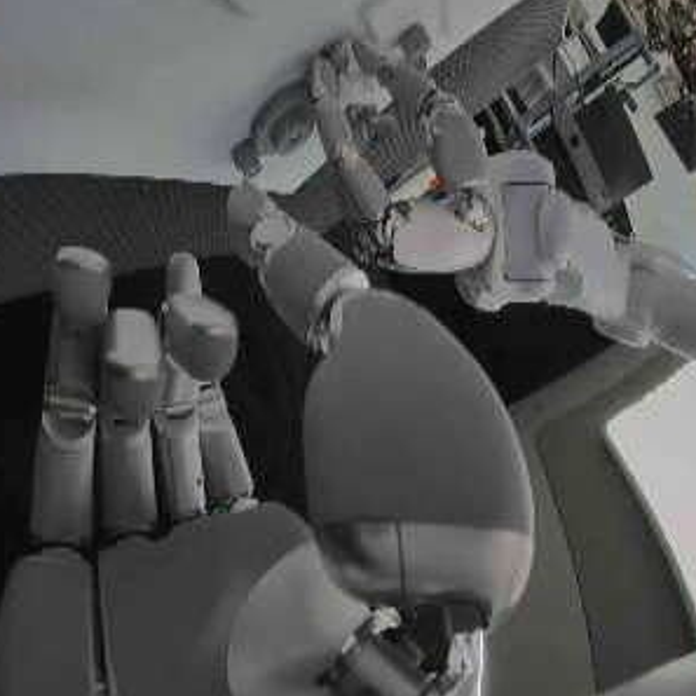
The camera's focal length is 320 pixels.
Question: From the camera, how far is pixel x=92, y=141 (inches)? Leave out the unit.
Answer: 4.3

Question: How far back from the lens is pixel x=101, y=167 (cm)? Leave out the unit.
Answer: 12.7

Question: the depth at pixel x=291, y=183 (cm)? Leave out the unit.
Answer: 34.6

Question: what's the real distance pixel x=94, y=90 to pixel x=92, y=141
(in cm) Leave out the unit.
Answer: 2.9

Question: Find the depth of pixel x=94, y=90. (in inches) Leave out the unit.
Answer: 3.5

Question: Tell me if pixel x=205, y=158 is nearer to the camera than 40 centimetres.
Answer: Yes.

